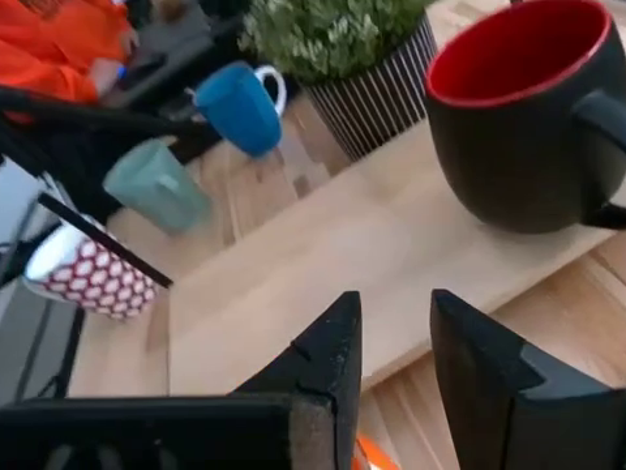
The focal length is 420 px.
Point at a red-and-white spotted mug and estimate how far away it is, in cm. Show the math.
Pixel: (77, 273)
Edge pixels: (38, 249), (137, 314)
Apparent size = √((137 - 38)² + (314 - 249)²) = 118 px
Actual size ≈ 12.3 cm
Distance from the camera = focal length · actual size / apparent size = 420 · 12.3 / 118 = 43.8 cm
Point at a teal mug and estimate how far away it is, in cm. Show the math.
Pixel: (149, 182)
Edge pixels: (125, 154), (184, 228)
Apparent size = √((184 - 125)² + (228 - 154)²) = 95 px
Actual size ≈ 11.9 cm
Distance from the camera = focal length · actual size / apparent size = 420 · 11.9 / 95 = 52.6 cm
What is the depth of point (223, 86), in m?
0.536
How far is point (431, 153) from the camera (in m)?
0.355
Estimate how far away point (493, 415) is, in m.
0.068
